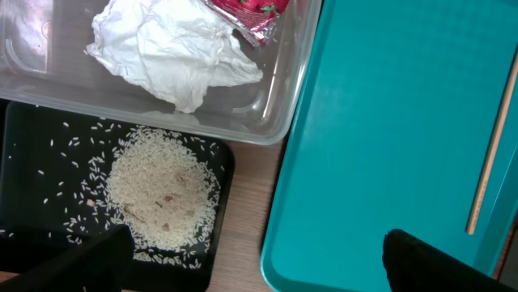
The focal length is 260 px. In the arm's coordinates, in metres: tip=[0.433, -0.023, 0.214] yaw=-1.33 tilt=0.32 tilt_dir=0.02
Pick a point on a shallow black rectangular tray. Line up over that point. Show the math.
Shallow black rectangular tray: at (29, 219)
Where the gripper would land: (245, 149)
Error right in the picture ≈ -0.256 m
Error up in the picture ≈ -0.083 m
Picture right, in the arm's axes = (cos(yaw), sin(yaw)) = (cos(-1.33), sin(-1.33)) = (0.238, -0.971)
Picture up, in the arm's axes = (-sin(yaw), cos(yaw)) = (0.971, 0.238)
Move = error right × picture right + error up × picture up = -0.256 × (0.238, -0.971) + (-0.083) × (0.971, 0.238) = (-0.142, 0.229) m
New position = tip + move = (0.433, -0.023) + (-0.142, 0.229) = (0.291, 0.206) m
Distance to move = √((-0.142)² + 0.229²) = 0.269 m
Lined up to begin with (within 0.02 m)? 0.269 ≥ 0.02, so no
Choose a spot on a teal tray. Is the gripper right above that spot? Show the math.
Teal tray: at (409, 68)
Where the gripper would land: (245, 149)
Error right in the picture ≈ 0.191 m
Error up in the picture ≈ 0.096 m
Picture right, in the arm's axes = (cos(yaw), sin(yaw)) = (cos(-1.33), sin(-1.33)) = (0.238, -0.971)
Picture up, in the arm's axes = (-sin(yaw), cos(yaw)) = (0.971, 0.238)
Move = error right × picture right + error up × picture up = 0.191 × (0.238, -0.971) + 0.096 × (0.971, 0.238) = (0.139, -0.163) m
New position = tip + move = (0.433, -0.023) + (0.139, -0.163) = (0.572, -0.186) m
Distance to move = √(0.139² + (-0.163)²) = 0.214 m
Lined up (within 0.02 m)? 0.214 ≥ 0.02, so no
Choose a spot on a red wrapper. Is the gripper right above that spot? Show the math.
Red wrapper: at (252, 15)
Where the gripper would land: (245, 149)
Error right in the picture ≈ 0.006 m
Error up in the picture ≈ 0.138 m
Picture right, in the arm's axes = (cos(yaw), sin(yaw)) = (cos(-1.33), sin(-1.33)) = (0.238, -0.971)
Picture up, in the arm's axes = (-sin(yaw), cos(yaw)) = (0.971, 0.238)
Move = error right × picture right + error up × picture up = 0.006 × (0.238, -0.971) + 0.138 × (0.971, 0.238) = (0.135, 0.027) m
New position = tip + move = (0.433, -0.023) + (0.135, 0.027) = (0.568, 0.004) m
Distance to move = √(0.135² + 0.027²) = 0.138 m
Lined up (within 0.02 m)? 0.138 ≥ 0.02, so no
